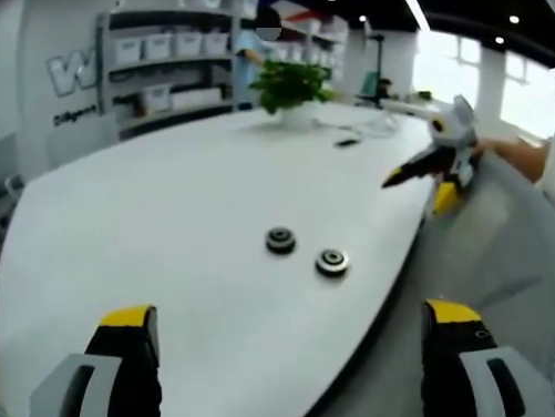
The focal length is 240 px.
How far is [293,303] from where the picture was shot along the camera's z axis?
10.11 inches

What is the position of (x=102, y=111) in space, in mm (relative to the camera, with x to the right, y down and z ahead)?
(-1874, -997, 1828)

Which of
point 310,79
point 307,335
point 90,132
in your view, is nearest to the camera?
point 307,335

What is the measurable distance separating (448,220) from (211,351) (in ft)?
1.246

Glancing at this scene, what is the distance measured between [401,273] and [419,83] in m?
5.450

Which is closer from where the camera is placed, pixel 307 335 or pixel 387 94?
pixel 307 335

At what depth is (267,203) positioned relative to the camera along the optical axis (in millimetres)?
446

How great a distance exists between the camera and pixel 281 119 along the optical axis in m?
0.968

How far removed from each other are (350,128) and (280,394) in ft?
3.510

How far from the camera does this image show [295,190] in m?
0.495

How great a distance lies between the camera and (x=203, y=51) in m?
1.968

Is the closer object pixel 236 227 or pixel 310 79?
pixel 236 227

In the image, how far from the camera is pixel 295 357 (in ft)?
0.648

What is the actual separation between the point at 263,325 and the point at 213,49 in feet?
8.535

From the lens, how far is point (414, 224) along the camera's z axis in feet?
1.249

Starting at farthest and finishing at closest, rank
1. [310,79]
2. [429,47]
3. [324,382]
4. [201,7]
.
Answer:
[429,47] > [201,7] > [310,79] > [324,382]

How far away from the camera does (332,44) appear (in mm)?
3761

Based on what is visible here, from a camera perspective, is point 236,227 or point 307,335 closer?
point 307,335

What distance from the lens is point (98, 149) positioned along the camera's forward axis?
38.31 inches

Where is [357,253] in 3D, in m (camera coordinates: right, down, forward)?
(0.116, 0.067, 0.327)

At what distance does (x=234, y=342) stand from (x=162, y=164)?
0.581 metres

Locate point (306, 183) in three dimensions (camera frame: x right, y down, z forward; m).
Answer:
(0.064, -0.055, 0.520)

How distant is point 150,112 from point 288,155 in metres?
2.070
